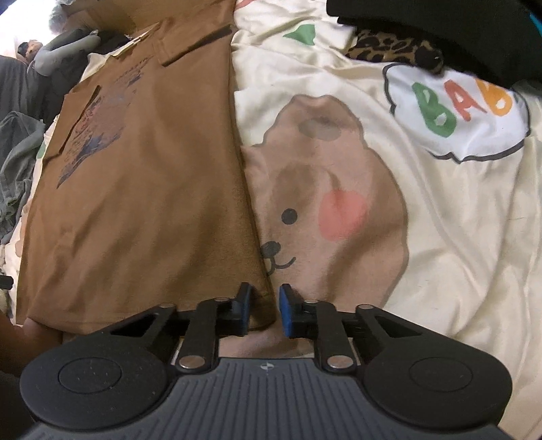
please estimate depth for pixel (453,310)
Roughly 10.8 cm.
Work out whether the brown shirt at (142,190) or the cartoon bedspread at (440,237) is the more distant one.
The brown shirt, I'd say.
Which of pixel (439,184) and pixel (104,242) is at the front, depth-wise?
Pixel (439,184) is nearer.
Please report the distance between the lens and pixel (361,103).
15.4 cm from the camera.
What's the range from the camera to pixel (383,60)?
Approximately 16.0 cm.
